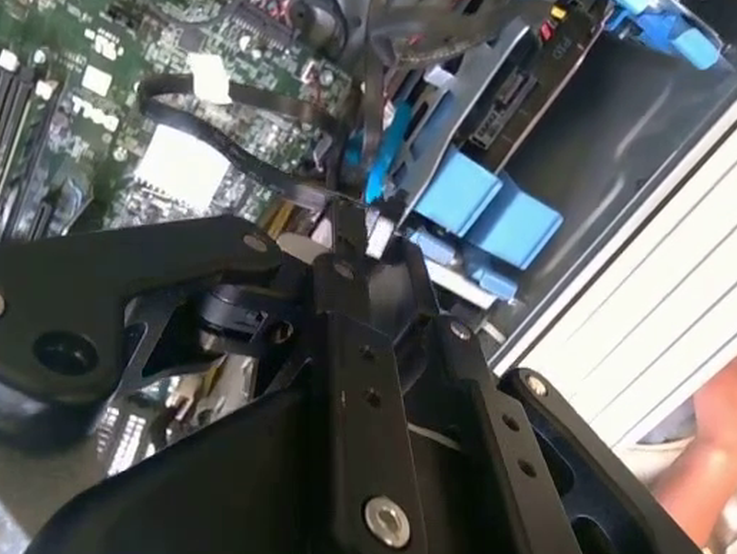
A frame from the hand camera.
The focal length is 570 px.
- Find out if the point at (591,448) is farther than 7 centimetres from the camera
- yes
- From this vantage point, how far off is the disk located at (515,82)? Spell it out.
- twenty centimetres
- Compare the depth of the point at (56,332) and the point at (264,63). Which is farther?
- the point at (264,63)
